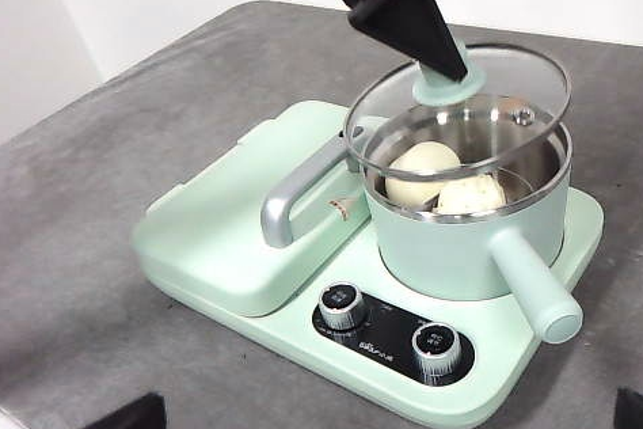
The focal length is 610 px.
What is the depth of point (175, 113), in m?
0.868
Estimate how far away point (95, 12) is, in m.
1.483
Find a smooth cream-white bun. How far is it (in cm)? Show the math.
Position in the image: (479, 192)
Opposite edges: (438, 198), (503, 189)
Span in pixels = √((503 − 438)² + (198 − 189)²) = 66 px
True span ≈ 4.6 cm
Distance = focal length × true span / span in pixels = 610 × 4.6 / 66 = 42.5 cm
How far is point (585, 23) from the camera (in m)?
0.834
